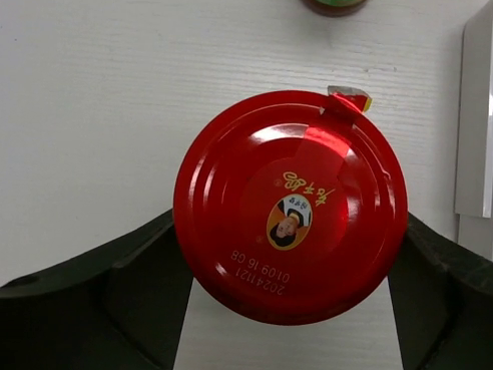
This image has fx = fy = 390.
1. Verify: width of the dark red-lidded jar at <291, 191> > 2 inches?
Yep
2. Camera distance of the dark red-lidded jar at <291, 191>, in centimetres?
~10.5 centimetres
